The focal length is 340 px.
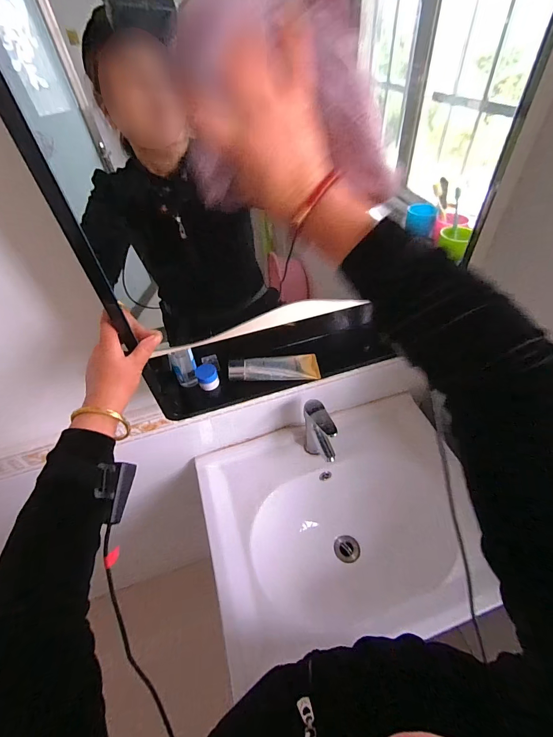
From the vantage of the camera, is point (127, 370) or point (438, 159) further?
point (438, 159)

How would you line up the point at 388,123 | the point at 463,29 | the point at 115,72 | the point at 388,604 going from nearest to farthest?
the point at 115,72 → the point at 388,604 → the point at 463,29 → the point at 388,123

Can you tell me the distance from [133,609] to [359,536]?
550 mm

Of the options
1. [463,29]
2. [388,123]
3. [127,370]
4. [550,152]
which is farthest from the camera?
[388,123]

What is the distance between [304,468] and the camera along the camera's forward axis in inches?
34.47

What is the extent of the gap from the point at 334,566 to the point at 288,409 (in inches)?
15.98

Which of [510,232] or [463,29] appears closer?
[510,232]

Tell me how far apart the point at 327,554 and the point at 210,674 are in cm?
36.4

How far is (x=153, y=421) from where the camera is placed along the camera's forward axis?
0.708 metres

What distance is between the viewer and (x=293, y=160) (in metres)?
0.274

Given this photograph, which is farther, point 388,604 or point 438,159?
point 438,159

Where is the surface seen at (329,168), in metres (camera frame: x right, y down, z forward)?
(0.045, -0.171, 0.287)

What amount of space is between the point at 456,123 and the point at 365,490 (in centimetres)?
106.5

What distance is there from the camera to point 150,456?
0.826 meters

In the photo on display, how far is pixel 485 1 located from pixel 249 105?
1029 mm

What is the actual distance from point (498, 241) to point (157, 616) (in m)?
1.075

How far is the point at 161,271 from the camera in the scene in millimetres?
881

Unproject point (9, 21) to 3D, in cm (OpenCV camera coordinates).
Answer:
(-107.9, -140.3, 135.7)

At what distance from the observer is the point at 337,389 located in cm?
88.6

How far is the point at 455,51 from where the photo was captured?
907 millimetres

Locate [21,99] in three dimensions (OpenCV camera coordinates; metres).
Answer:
(-1.100, -1.162, 1.448)

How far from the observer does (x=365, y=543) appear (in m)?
0.845

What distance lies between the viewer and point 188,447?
2.881ft
